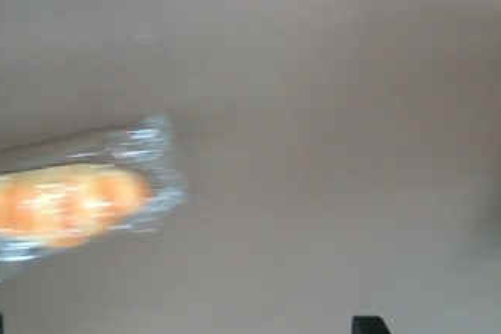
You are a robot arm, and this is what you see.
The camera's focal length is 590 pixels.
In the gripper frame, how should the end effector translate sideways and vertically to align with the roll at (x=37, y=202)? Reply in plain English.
The sideways and vertical offset from the gripper's axis to the roll at (x=37, y=202) is 0.121 meters left and 0.068 meters down.
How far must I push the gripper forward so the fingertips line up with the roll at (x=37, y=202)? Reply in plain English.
Along the tool axis, the roll at (x=37, y=202) sits beyond the tool tip by 0.275 meters.
